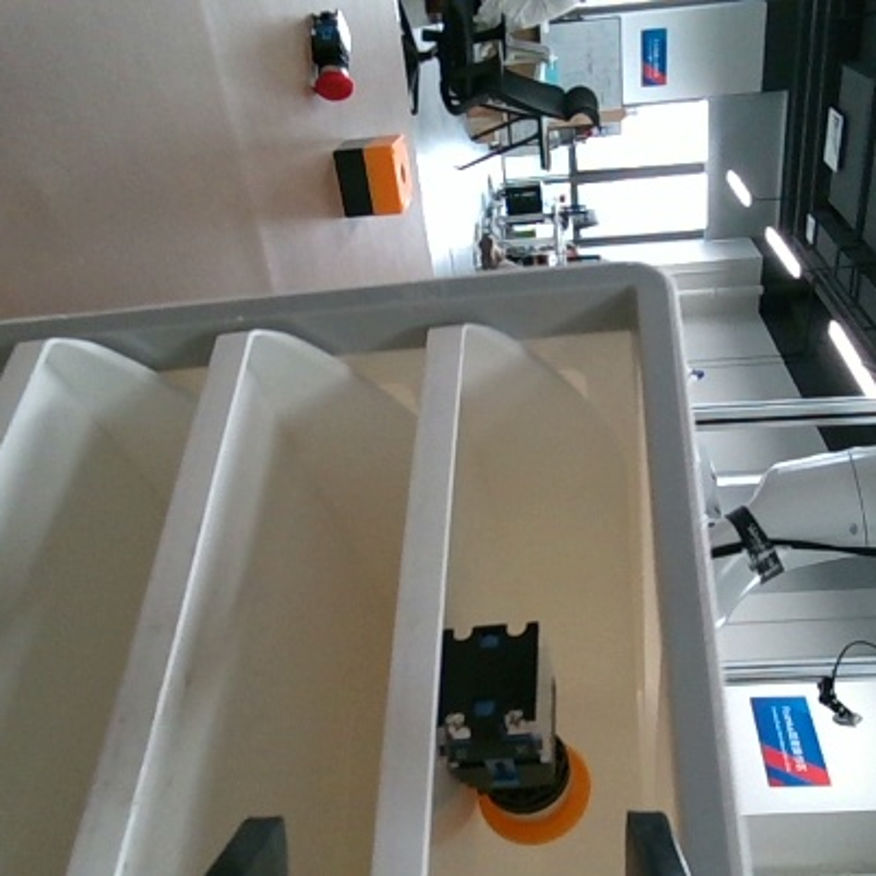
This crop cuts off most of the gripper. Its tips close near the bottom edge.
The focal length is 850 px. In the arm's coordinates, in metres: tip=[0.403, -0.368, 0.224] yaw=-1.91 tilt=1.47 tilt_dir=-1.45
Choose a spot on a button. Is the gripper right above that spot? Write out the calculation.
Button: at (506, 739)
Spot straight below the gripper: left of the picture
Gap right in the picture ≈ 0.054 m
Gap up in the picture ≈ 0.028 m
Picture right, in the arm's axes = (cos(yaw), sin(yaw)) = (cos(-1.91), sin(-1.91)) = (-0.333, -0.943)
Picture up, in the arm's axes = (-sin(yaw), cos(yaw)) = (0.943, -0.333)
Move = gap right × picture right + gap up × picture up = 0.054 × (-0.333, -0.943) + 0.028 × (0.943, -0.333) = (0.008, -0.060) m
New position = tip + move = (0.403, -0.368) + (0.008, -0.060) = (0.411, -0.428) m
Distance to move = √(0.008² + (-0.060)²) = 0.061 m
Lined up (within 0.02 m)? 0.061 ≥ 0.02, so no
